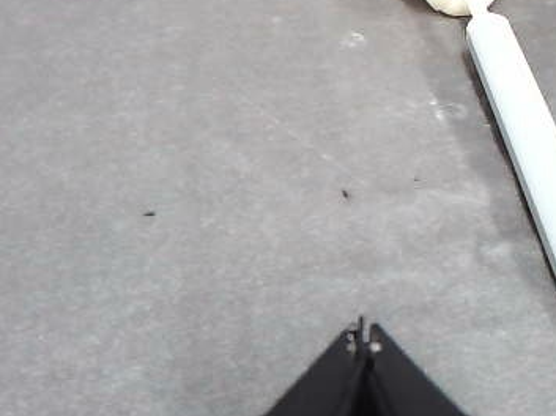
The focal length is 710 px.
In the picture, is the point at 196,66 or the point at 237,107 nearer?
the point at 237,107

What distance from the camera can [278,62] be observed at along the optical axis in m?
0.34

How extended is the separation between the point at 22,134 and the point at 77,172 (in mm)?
39

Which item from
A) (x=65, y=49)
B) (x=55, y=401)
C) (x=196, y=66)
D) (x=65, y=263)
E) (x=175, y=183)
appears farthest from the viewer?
(x=65, y=49)

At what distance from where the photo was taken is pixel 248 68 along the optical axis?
33.8cm

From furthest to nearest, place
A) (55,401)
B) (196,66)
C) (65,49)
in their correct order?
(65,49)
(196,66)
(55,401)

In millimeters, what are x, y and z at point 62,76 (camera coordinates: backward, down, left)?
(-346, -61, 99)

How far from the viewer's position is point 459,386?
20.4 cm

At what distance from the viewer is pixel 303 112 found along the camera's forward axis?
0.31 m

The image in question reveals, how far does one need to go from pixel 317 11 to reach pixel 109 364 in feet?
0.72

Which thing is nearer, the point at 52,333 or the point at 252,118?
the point at 52,333

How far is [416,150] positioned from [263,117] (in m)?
0.07

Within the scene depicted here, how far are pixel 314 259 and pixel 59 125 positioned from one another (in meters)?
0.14

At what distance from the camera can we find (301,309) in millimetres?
232

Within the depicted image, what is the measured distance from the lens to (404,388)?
102 millimetres

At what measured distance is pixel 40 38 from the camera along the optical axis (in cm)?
37.4

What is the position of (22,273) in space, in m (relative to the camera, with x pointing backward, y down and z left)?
(-0.258, 0.022, 0.086)

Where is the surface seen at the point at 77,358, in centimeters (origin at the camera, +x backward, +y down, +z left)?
(-23.0, 4.6, 6.1)

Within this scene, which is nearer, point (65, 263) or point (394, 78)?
point (65, 263)

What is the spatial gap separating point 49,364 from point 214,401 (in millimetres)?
54

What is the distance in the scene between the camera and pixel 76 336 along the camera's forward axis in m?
0.24

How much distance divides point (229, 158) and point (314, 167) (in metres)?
0.04

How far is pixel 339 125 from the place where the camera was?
30.0cm
